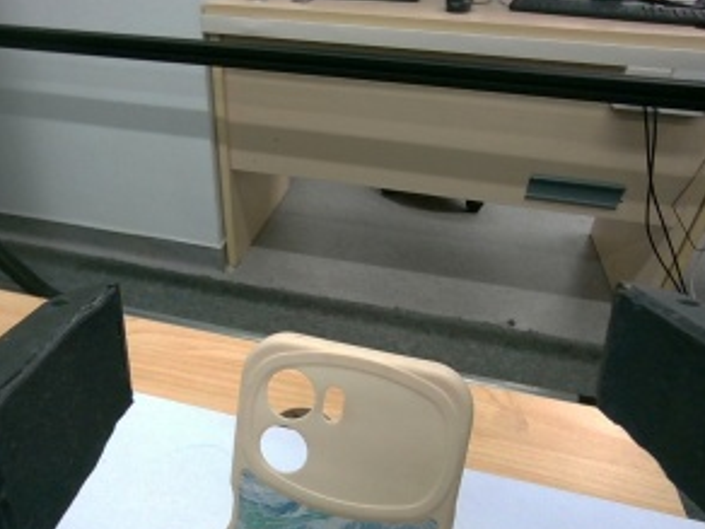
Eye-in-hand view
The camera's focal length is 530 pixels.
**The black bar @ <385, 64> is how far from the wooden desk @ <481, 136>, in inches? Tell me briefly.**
The straight-line distance between the wooden desk @ <481, 136> and the black bar @ <385, 64> is 17.5 inches.

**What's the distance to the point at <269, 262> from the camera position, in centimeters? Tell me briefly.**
From the viewpoint of this photo, the point at <269, 262> is 167.4 centimeters away.

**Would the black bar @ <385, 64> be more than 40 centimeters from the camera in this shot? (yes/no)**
Yes.

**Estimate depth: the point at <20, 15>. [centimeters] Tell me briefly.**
From where the picture was taken, the point at <20, 15> is about 126.4 centimeters away.

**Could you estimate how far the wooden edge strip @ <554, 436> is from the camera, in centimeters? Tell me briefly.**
The wooden edge strip @ <554, 436> lies at roughly 38.1 centimeters from the camera.

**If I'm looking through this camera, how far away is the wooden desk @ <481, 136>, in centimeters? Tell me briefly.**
Along the camera's viewing axis, the wooden desk @ <481, 136> is 126.9 centimeters out.

